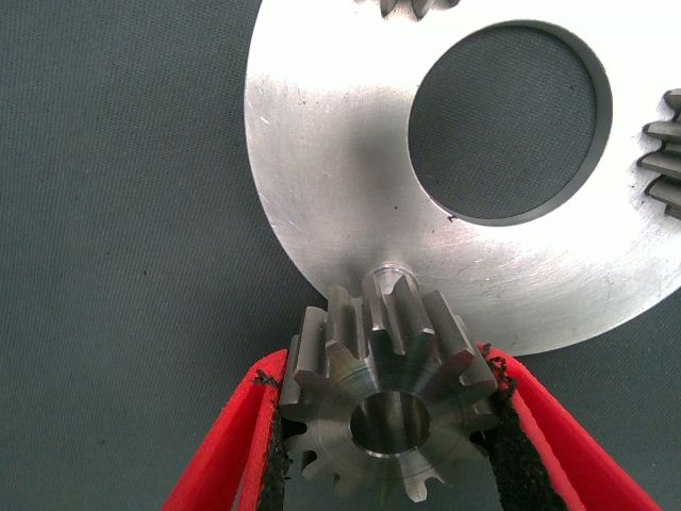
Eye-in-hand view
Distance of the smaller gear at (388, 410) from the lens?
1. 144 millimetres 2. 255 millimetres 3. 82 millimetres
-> 3
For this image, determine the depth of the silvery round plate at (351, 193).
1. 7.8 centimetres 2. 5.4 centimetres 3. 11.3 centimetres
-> 3
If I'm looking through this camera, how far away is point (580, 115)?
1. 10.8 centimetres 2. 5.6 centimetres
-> 1
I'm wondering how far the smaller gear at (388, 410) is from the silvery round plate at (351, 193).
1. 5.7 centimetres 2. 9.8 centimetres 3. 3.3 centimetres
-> 1
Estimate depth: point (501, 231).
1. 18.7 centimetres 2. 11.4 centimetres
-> 2
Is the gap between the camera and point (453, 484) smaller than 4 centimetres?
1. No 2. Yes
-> 1
